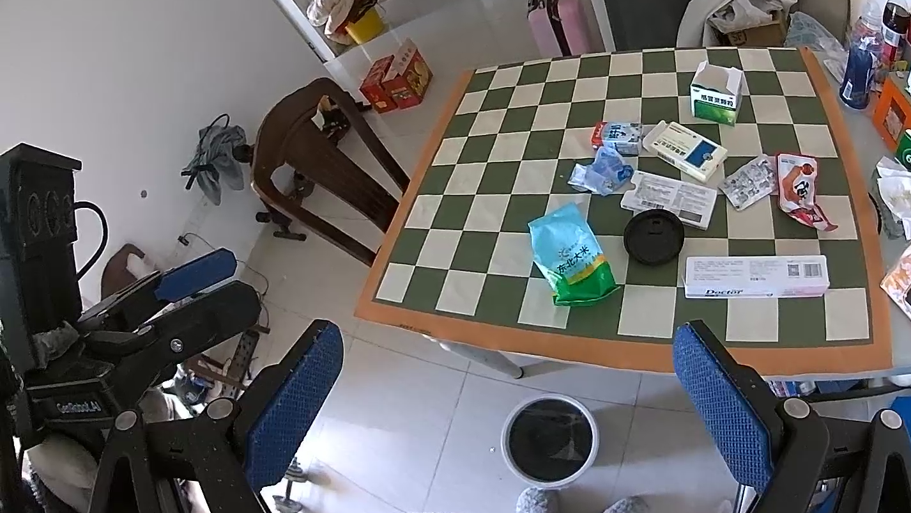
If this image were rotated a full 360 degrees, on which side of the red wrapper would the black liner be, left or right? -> left
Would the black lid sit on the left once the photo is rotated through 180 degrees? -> yes
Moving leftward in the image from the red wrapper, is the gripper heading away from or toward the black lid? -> toward
